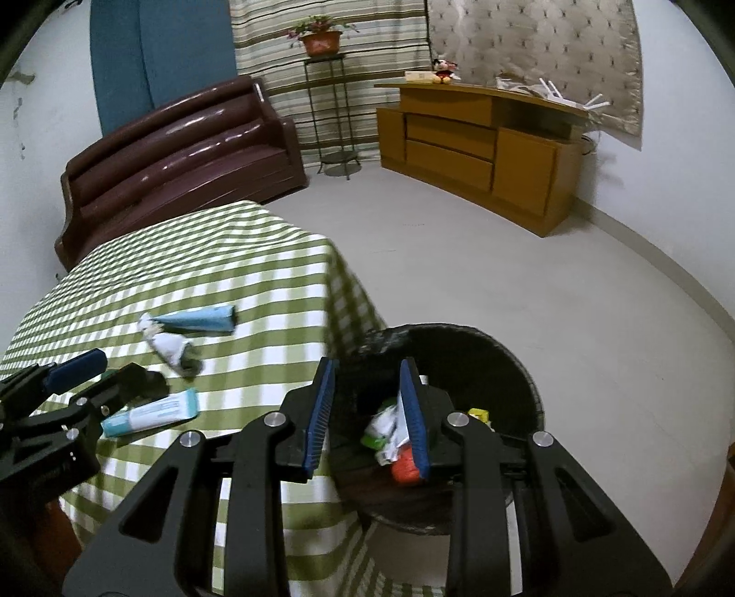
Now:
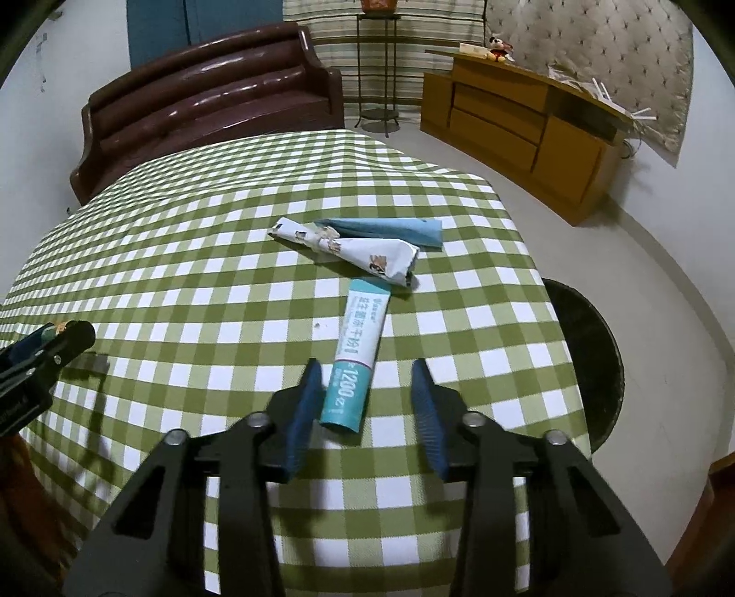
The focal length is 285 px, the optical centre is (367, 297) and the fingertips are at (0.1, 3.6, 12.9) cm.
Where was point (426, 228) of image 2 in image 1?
[216, 316]
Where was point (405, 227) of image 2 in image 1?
[202, 317]
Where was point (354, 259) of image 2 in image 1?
[159, 352]
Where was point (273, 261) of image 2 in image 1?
[134, 350]
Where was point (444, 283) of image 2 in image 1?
[220, 366]
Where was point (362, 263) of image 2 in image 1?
[162, 355]
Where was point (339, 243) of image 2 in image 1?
[154, 339]
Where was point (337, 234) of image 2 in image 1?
[159, 329]
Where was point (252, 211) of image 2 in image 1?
[135, 306]
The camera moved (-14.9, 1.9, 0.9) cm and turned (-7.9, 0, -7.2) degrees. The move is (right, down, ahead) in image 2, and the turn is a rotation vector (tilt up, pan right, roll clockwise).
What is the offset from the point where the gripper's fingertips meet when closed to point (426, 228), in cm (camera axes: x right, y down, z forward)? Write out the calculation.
In image 1: (216, 316)
Lens distortion: too large to triangulate
Estimated depth ≈ 18.1 cm
Right of the camera = (x − centre x) × depth ÷ focal length = (426 − 367) × 18.1 ÷ 285 = 3.7 cm
Down from the camera = (y − centre y) × depth ÷ focal length = (228 − 297) × 18.1 ÷ 285 = -4.4 cm
Offset = (right, down, depth) − fingertips = (3.7, -4.4, 18.1) − (0.1, 3.6, 12.9) = (3.6, -8.0, 5.2) cm
Is that point where the fingertips would close? no
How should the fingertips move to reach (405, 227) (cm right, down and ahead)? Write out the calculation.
In image 1: (202, 317)
Lens distortion: too large to triangulate
Estimated depth ≈ 18.3 cm
Right of the camera = (x − centre x) × depth ÷ focal length = (405 − 367) × 18.3 ÷ 285 = 2.4 cm
Down from the camera = (y − centre y) × depth ÷ focal length = (227 − 297) × 18.3 ÷ 285 = -4.5 cm
Offset = (right, down, depth) − fingertips = (2.4, -4.5, 18.3) − (0.1, 3.6, 12.9) = (2.3, -8.1, 5.4) cm
Is that point where the fingertips would close? no
